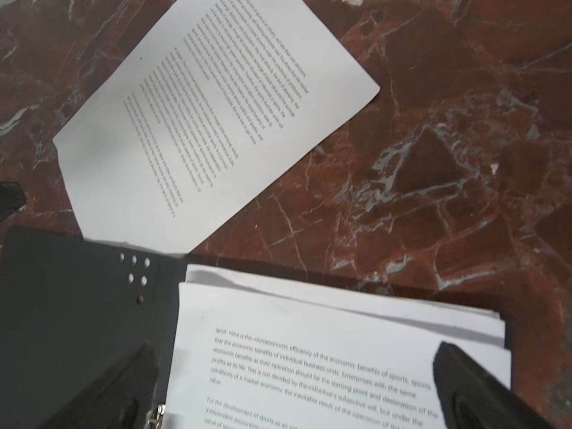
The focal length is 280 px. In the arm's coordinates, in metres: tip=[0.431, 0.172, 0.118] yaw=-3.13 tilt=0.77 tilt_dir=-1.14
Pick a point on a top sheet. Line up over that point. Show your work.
Top sheet: at (239, 83)
Where the gripper would land: (344, 310)
Offset right in the image ≈ -0.086 m
Offset up in the image ≈ 0.175 m
Image right, in the arm's axes = (cos(yaw), sin(yaw)) = (cos(-3.13), sin(-3.13)) = (-1.000, -0.012)
Image up, in the arm's axes = (-sin(yaw), cos(yaw)) = (0.012, -1.000)
Move = offset right × image right + offset up × image up = -0.086 × (-1.000, -0.012) + 0.175 × (0.012, -1.000) = (0.088, -0.174) m
Target = tip + move = (0.431, 0.172) + (0.088, -0.174) = (0.519, -0.002) m
Distance to move = √(0.088² + (-0.174)²) = 0.195 m
Already lined up (within 0.02 m)? 0.195 ≥ 0.02, so no
